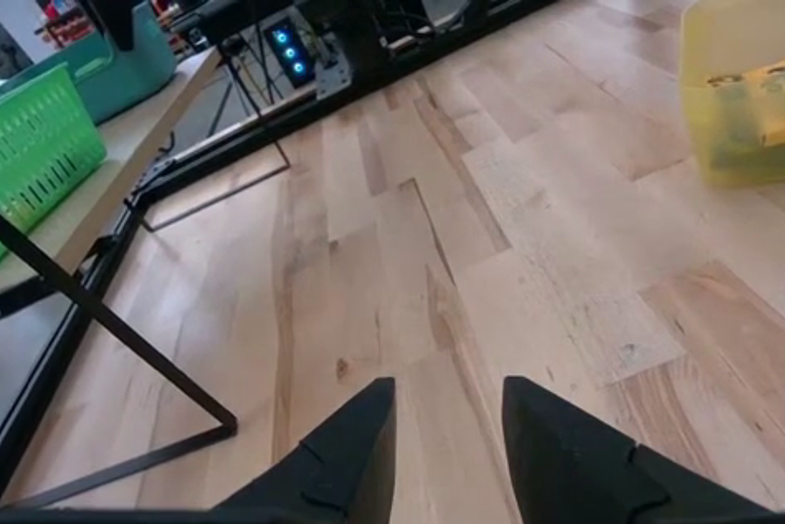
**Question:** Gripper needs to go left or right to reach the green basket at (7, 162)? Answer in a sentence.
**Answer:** To center on the green basket at (7, 162), the arm must translate left.

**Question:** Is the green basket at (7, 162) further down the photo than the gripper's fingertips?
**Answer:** No.

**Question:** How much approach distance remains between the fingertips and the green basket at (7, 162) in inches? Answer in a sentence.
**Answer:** Along the gripper's pointing direction, the green basket at (7, 162) lies ahead of the fingertips by 7.5 inches.

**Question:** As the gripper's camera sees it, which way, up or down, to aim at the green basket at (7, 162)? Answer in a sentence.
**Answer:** In my own camera frame, to point at the green basket at (7, 162) I have to go up.

